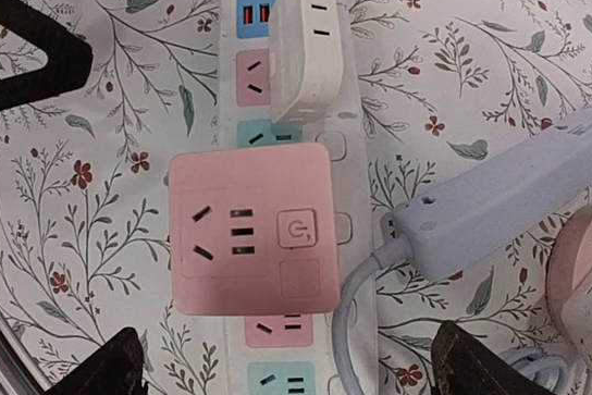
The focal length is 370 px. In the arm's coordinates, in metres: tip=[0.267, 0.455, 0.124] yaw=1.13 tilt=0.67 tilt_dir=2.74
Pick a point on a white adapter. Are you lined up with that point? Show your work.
White adapter: pixel (306, 53)
Going straight down, the gripper lands at: (293, 297)
Error right in the picture ≈ 0.009 m
Error up in the picture ≈ 0.100 m
Picture right, in the arm's axes = (cos(yaw), sin(yaw)) = (cos(1.13), sin(1.13)) = (0.427, 0.904)
Picture up, in the arm's axes = (-sin(yaw), cos(yaw)) = (-0.904, 0.427)
Move = error right × picture right + error up × picture up = 0.009 × (0.427, 0.904) + 0.100 × (-0.904, 0.427) = (-0.087, 0.051) m
Target = tip + move = (0.267, 0.455) + (-0.087, 0.051) = (0.180, 0.506) m
Length of the move = √((-0.087)² + 0.051²) = 0.101 m
Lined up (within 0.02 m)? 0.101 ≥ 0.02, so no
